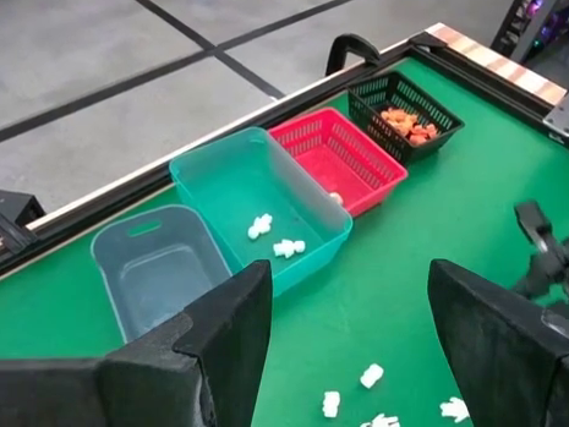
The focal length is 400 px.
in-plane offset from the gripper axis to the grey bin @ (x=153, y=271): 18.1 centimeters to the left and 14.7 centimeters down.
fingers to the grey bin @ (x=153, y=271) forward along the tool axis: 27.4 centimeters.
